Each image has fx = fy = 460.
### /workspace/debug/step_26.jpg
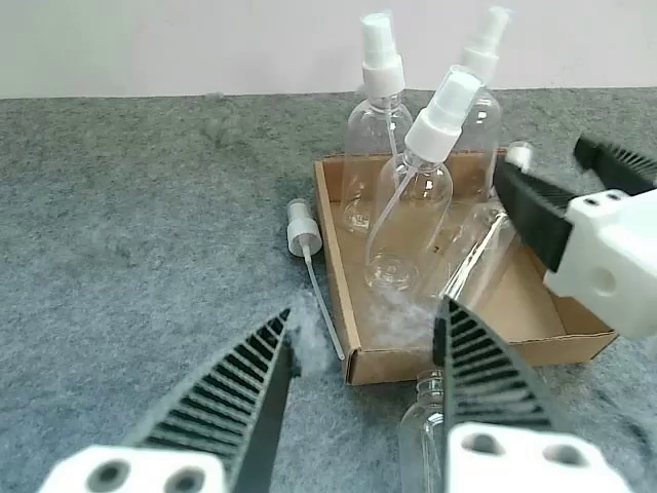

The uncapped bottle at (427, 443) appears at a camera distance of 9.9 inches.
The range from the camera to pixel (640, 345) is 11.7 inches.
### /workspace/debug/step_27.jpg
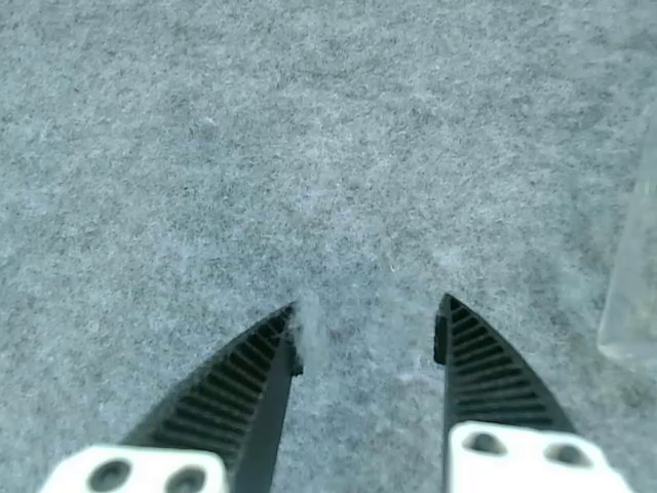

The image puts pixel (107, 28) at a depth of 9.7 inches.
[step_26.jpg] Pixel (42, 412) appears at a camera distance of 9.8 inches.
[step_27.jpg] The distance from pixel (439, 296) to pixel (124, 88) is 7.1 inches.
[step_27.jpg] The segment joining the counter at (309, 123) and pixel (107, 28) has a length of 5.4 inches.
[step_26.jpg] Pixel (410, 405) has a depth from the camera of 10.4 inches.
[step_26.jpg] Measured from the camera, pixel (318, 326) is 11.5 inches away.
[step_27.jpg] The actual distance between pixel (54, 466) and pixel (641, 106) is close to 9.6 inches.
